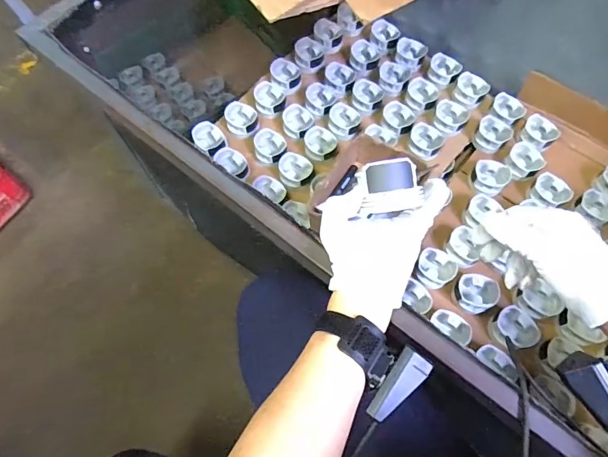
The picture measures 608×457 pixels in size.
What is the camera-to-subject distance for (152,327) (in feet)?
3.633

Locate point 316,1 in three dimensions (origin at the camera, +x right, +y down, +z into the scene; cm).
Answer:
(2.0, -35.9, 64.0)

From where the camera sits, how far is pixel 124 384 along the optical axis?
3.467 feet

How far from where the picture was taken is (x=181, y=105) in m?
1.289

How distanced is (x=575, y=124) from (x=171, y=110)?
110.9 cm

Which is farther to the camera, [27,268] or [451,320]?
[27,268]

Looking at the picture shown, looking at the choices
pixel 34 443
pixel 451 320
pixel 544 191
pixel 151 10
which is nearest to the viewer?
pixel 451 320

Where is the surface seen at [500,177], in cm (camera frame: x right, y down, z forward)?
(43.2, -11.1, 88.6)

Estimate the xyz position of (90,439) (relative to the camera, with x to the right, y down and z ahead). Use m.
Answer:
(-0.524, 0.518, 0.992)

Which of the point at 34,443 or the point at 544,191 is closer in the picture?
the point at 544,191

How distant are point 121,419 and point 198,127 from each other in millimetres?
760

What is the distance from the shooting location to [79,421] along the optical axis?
1.002 meters

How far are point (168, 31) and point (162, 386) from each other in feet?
3.554

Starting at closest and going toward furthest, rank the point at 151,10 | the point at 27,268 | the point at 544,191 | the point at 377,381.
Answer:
the point at 377,381 < the point at 544,191 < the point at 27,268 < the point at 151,10

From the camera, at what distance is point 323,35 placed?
104.0cm

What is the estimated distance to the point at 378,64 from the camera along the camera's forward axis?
1014 millimetres

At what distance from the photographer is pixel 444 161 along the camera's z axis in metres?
0.933

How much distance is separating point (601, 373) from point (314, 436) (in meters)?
0.232

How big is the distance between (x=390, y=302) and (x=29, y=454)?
3.339 ft

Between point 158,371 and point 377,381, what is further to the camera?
point 158,371

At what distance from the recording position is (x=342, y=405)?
32.4 cm

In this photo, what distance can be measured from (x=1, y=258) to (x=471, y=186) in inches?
49.51

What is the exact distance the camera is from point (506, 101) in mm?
955
